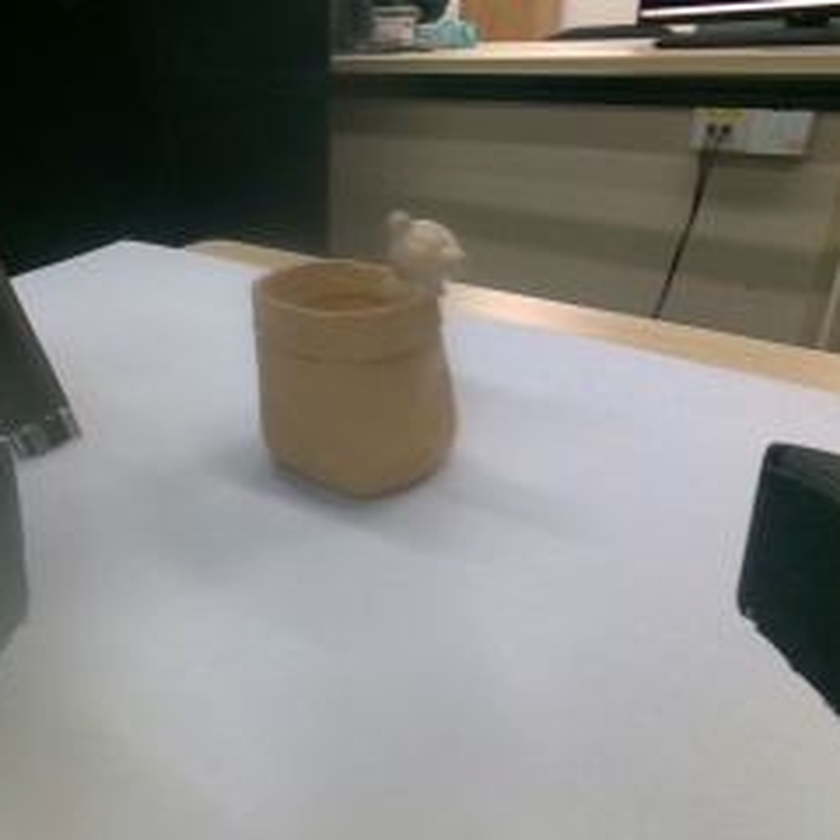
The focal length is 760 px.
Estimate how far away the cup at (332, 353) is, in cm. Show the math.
Real size ≈ 7.5 cm
Edges: (257, 353), (446, 353)
Size in pixels = 446 - 257 = 189 px
Depth = focal length * real size / size in pixels = 760 * 7.5 / 189 = 30.2 cm
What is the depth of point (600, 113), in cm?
137.9
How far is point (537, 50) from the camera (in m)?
1.448
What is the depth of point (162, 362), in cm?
44.0
